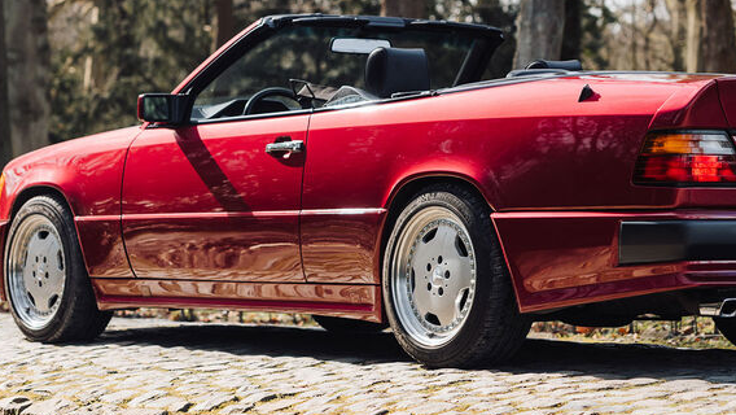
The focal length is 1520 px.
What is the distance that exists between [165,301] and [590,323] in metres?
2.74

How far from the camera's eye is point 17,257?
9.52 meters

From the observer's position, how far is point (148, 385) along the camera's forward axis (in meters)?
7.52

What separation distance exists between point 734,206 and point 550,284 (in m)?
0.87

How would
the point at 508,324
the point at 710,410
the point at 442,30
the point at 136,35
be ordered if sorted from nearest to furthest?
the point at 710,410, the point at 508,324, the point at 442,30, the point at 136,35

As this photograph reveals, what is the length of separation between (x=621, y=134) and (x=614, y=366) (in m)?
1.43

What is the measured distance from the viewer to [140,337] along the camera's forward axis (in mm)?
9587

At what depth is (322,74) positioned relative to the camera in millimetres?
8311

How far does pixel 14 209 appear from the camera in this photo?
9.60m

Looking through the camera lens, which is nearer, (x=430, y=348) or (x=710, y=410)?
(x=710, y=410)

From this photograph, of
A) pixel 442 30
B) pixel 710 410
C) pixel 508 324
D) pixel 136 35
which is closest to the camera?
pixel 710 410

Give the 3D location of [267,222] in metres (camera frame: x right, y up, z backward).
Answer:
(-0.51, -0.08, -7.84)

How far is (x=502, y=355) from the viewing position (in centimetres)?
696

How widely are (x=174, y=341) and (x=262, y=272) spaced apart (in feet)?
5.25

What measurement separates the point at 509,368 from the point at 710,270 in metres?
1.37

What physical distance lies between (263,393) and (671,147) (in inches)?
87.9

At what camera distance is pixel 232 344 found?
908cm

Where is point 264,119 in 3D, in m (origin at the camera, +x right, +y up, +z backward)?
(-0.54, 0.46, -8.02)

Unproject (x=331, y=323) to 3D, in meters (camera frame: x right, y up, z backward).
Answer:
(-0.23, -0.74, -9.72)

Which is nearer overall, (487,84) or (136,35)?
(487,84)

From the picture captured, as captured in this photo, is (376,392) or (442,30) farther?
(442,30)

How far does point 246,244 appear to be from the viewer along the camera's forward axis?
799 cm

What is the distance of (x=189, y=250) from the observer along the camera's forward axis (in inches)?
330
